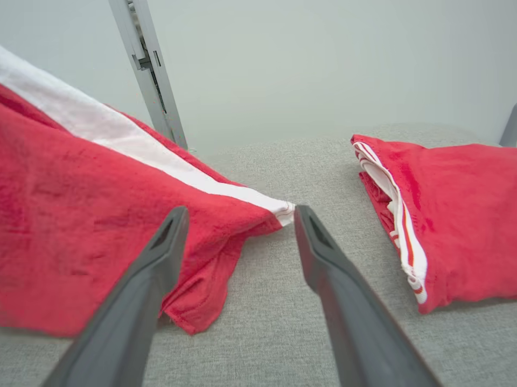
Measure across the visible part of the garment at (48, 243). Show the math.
Physical size ≈ 18.0 cm
Endpoints: (3, 326), (120, 111)
Size in pixels = √((120 − 3)² + (326 − 111)²) = 245 px
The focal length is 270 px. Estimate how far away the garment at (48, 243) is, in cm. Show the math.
Depth = focal length × physical size / size in pixels = 270 × 18.0 / 245 = 19.8 cm
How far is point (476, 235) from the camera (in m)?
0.186
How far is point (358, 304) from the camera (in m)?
0.067
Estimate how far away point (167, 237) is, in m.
0.091
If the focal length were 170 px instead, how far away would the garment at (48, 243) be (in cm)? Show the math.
Depth = focal length × physical size / size in pixels = 170 × 18.0 / 245 = 12.5 cm
